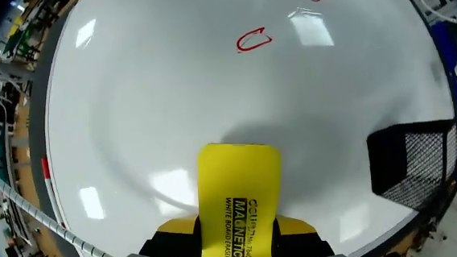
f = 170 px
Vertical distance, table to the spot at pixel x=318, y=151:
0 mm.
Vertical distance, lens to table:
143 mm.
